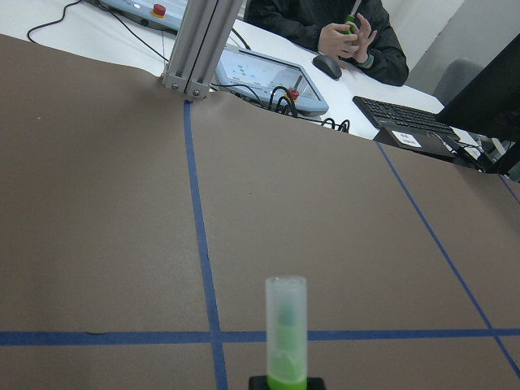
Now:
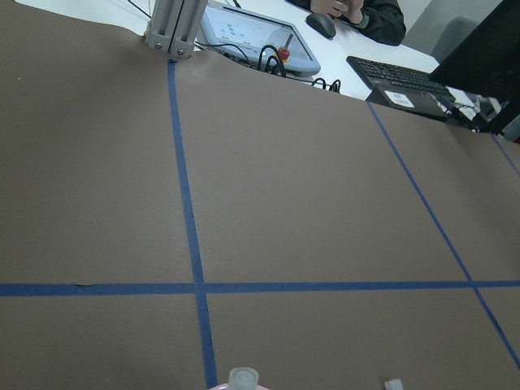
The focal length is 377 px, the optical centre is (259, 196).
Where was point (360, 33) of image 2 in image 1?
[364, 74]
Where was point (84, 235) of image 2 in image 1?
[98, 279]
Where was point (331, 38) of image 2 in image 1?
[337, 79]
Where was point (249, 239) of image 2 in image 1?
[264, 283]
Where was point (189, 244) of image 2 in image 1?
[205, 288]
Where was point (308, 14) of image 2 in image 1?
[315, 55]
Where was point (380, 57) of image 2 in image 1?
[385, 97]
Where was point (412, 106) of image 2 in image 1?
[419, 145]
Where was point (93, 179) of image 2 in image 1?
[109, 220]
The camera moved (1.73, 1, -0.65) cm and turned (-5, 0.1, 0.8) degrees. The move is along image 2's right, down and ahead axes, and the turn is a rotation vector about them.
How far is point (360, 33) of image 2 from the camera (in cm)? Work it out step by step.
In image 1: (364, 74)
Lens distortion: small
Corrected for the turn = (364, 74) rotated by (5, -0.1, -0.8) degrees = (365, 35)
Parallax in x = 365 - 360 = 5 px, too small to triangulate
Depth ~ 135.3 cm
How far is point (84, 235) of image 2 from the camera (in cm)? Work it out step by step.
In image 1: (98, 279)
Lens distortion: small
Corrected for the turn = (98, 279) rotated by (5, -0.1, -0.8) degrees = (101, 247)
Parallax in x = 101 - 84 = 17 px
Pixels from centre = 101 - 259 = -158 px
Depth = (focal length * move right - pixels from centre * move ahead) / parallax = (377 * 1.73 - (-158) * (-0.65)) / 17 = (652.21 - 102.7) / 17 = 549.51 / 17 = 32.3 cm
